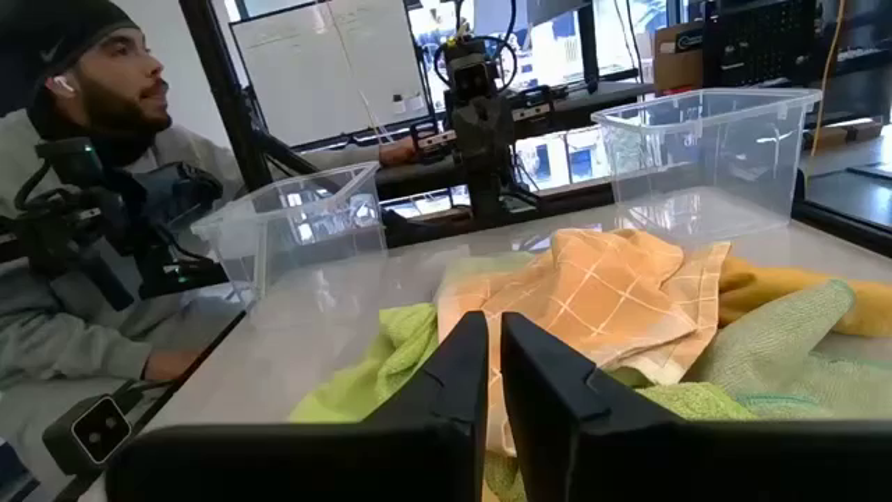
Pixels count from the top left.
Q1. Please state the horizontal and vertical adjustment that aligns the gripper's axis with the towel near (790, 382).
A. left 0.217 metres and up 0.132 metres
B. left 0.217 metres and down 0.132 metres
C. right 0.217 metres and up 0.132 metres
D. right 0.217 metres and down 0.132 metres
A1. D

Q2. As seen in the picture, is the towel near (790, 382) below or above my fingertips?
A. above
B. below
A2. B

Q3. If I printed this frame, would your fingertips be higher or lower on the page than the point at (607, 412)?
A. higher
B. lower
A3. A

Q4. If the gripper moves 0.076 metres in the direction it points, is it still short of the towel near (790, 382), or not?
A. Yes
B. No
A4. A

